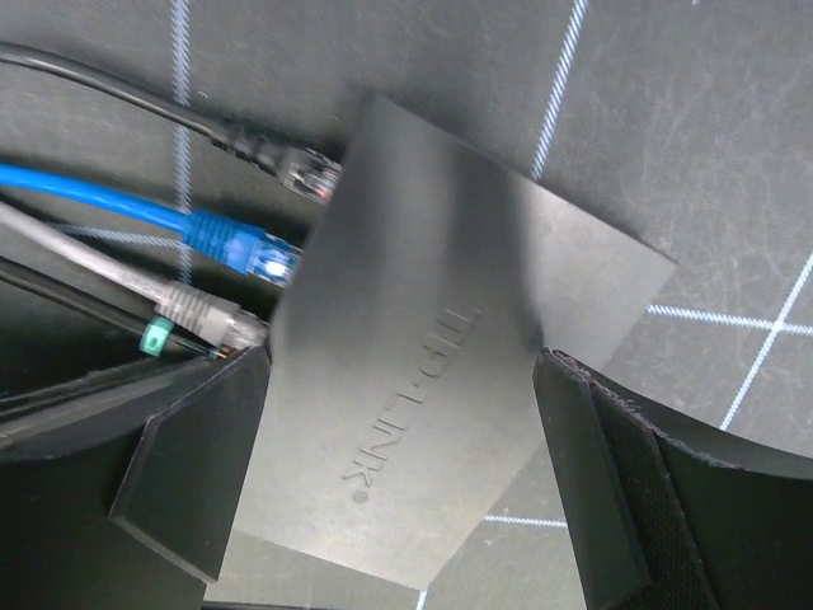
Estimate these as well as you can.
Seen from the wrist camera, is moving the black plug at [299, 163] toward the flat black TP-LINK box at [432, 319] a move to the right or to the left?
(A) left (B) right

B

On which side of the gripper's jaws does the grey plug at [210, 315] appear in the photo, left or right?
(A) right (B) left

B

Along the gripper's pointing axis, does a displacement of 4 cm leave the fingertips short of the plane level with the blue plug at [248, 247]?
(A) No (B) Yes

A

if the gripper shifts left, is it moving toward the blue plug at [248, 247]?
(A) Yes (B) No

A

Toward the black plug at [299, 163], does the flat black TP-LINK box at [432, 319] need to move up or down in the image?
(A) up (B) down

A

